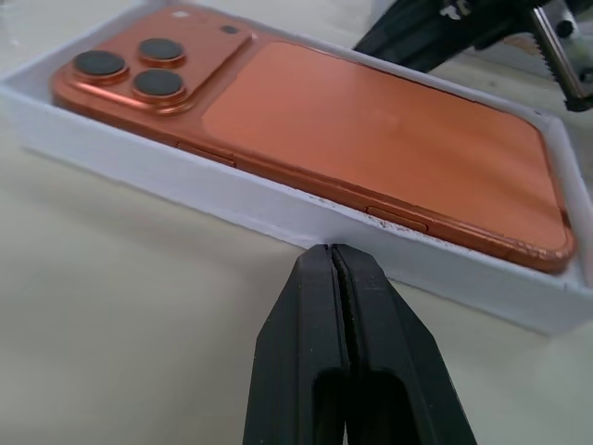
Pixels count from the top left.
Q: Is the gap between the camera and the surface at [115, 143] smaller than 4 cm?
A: no
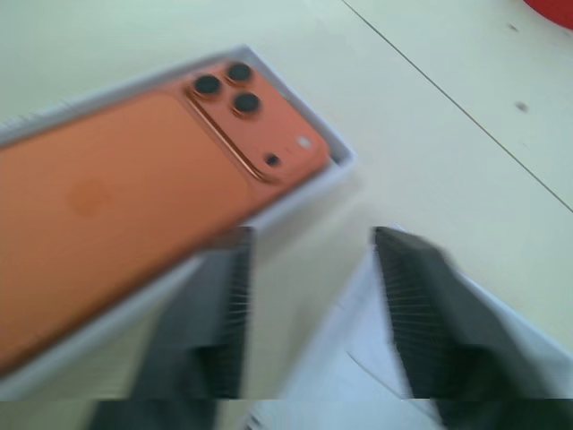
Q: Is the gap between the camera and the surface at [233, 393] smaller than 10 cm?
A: yes
